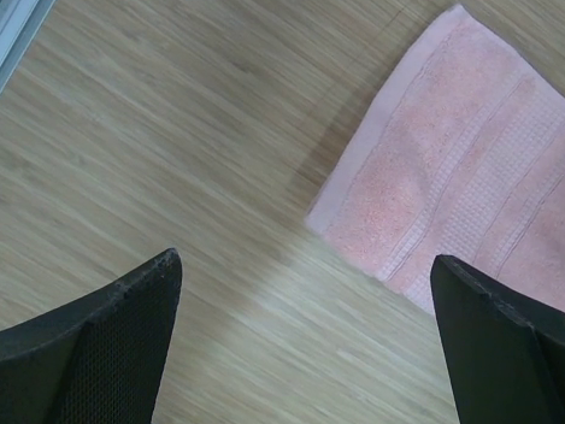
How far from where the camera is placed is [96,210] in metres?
0.32

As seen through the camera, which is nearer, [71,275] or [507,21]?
[507,21]

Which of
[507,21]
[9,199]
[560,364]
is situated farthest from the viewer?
[9,199]

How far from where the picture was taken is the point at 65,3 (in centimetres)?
30.1

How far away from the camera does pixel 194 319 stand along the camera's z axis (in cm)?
33.1

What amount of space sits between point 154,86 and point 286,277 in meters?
0.15

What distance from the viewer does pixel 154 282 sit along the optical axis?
0.415ft

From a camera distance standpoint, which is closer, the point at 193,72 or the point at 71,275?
the point at 193,72

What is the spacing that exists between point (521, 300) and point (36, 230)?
31.0cm

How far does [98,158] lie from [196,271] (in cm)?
9.8

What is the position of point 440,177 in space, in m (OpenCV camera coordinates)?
(0.106, -0.023, 0.309)

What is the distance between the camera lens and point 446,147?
0.31 meters

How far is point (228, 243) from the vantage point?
0.32 meters

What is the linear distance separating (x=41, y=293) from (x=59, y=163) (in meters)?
0.09

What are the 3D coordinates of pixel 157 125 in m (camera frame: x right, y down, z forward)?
(-0.080, -0.056, 0.311)

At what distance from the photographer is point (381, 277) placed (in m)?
0.32

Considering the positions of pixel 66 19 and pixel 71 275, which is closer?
pixel 66 19

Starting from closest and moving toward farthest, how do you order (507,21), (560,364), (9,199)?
1. (560,364)
2. (507,21)
3. (9,199)

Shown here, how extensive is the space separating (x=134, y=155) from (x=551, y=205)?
0.924ft

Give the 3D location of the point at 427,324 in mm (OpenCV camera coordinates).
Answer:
(102, 79, 326)

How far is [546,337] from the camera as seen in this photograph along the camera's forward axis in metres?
0.08

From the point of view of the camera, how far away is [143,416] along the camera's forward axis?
11.9 centimetres

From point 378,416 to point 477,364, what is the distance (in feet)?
0.85
